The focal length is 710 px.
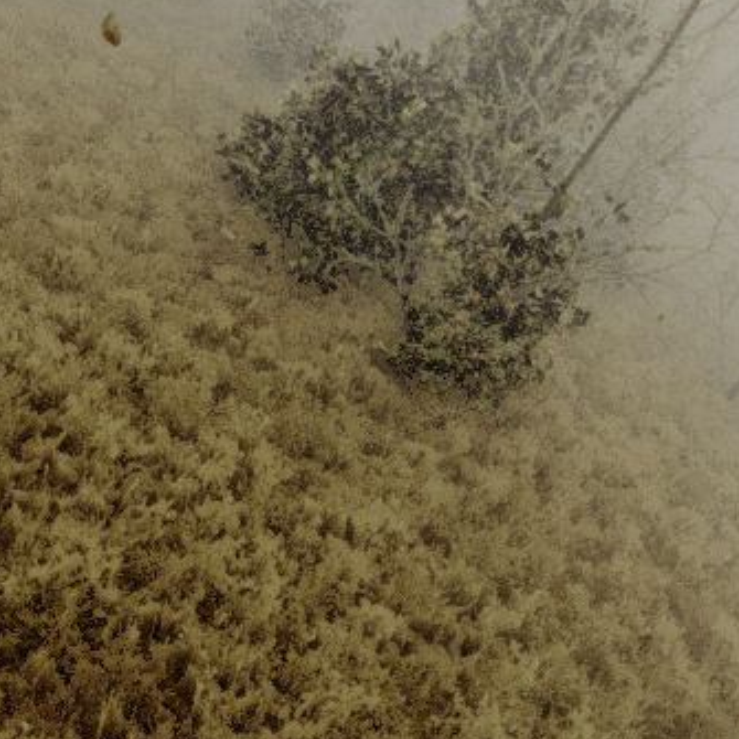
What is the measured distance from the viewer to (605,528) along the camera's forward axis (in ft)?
33.4

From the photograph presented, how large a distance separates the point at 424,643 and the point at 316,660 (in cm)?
110

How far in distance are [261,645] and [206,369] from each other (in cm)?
326

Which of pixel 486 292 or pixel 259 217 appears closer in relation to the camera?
pixel 486 292

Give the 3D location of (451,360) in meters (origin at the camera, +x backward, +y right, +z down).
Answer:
(-8.80, 1.01, -0.16)

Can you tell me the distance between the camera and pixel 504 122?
435 inches

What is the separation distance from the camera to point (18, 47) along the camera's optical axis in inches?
516

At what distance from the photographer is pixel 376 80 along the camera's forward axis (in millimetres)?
9609

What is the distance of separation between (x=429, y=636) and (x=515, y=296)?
161 inches

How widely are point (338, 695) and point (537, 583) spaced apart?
334 centimetres

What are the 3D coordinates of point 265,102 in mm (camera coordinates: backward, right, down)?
(-17177, -2619, -6799)

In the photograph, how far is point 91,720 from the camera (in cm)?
497

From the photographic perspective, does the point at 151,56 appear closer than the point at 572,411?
No

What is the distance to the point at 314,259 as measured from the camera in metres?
10.3

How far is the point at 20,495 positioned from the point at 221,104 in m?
12.6

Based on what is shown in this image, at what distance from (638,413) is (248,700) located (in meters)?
9.49

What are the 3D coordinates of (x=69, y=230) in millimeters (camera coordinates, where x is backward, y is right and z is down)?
(-8826, -3801, -1802)

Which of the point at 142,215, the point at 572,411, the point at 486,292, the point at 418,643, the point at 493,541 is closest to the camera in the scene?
the point at 418,643

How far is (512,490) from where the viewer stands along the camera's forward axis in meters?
8.73

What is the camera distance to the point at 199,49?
62.8ft

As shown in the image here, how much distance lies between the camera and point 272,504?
6.67 metres

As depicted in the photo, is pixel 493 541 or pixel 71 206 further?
pixel 71 206

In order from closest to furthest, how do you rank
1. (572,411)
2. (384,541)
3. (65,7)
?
(384,541)
(572,411)
(65,7)
